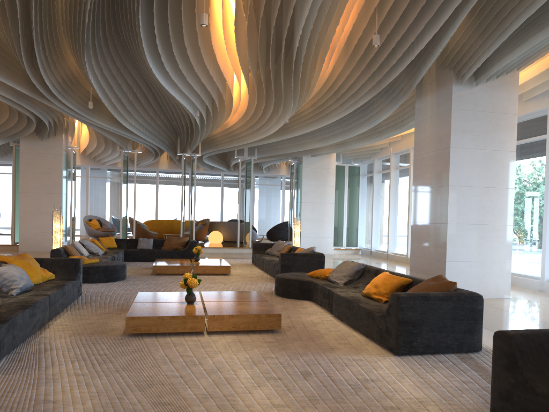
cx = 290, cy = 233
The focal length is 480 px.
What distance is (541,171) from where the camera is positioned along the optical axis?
9.42m

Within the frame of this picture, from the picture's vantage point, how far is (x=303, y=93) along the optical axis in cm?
940

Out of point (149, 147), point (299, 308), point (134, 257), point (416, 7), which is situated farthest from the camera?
point (149, 147)

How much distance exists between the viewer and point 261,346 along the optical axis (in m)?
4.59

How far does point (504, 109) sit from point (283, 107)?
16.8 ft

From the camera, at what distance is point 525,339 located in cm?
289

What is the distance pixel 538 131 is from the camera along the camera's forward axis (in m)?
9.50

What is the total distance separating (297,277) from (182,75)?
14.3 feet

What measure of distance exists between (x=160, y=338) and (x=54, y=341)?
0.97 m

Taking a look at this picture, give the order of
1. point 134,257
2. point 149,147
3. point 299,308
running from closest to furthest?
1. point 299,308
2. point 134,257
3. point 149,147

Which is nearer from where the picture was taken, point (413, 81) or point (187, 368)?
point (187, 368)

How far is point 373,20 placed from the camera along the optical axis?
21.7 ft

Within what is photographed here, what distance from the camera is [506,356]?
9.51 ft

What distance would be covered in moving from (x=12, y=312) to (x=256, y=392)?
99.9 inches

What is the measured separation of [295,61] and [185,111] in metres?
2.96

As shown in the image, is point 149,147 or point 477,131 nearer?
point 477,131

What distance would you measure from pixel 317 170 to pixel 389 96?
7.80 m

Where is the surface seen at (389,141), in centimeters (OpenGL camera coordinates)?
(319, 298, -1541)

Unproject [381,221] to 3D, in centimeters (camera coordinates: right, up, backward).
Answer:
(320, 41, -1672)

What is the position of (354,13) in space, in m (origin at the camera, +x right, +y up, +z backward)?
(0.88, 3.04, -6.58)

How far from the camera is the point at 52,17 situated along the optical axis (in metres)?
6.57

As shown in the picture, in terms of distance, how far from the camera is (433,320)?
4.42 m

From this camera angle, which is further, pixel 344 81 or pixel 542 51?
pixel 344 81
